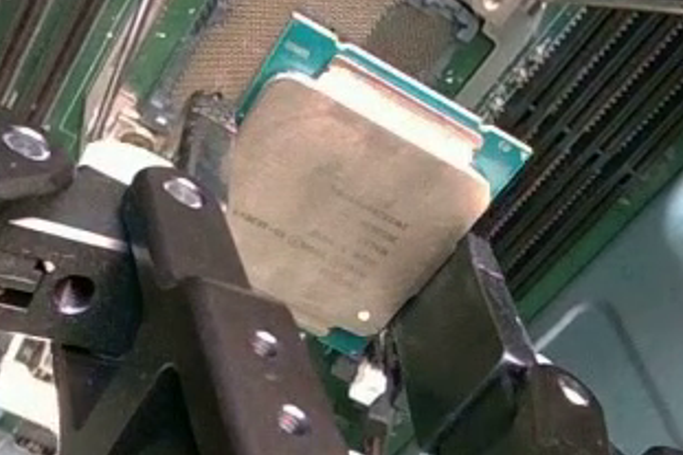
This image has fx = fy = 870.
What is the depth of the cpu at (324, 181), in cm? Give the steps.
Actual span ≈ 4.2 cm
Opposite edges: (239, 130), (446, 255)
Span in pixels = √((446 - 239)² + (255 - 130)²) = 242 px
Distance from the camera = focal length · actual span / span in pixels = 870 · 4.2 / 242 = 15.1 cm
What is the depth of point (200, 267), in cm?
9.7
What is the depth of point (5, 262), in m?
0.101
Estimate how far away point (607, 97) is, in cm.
19.2
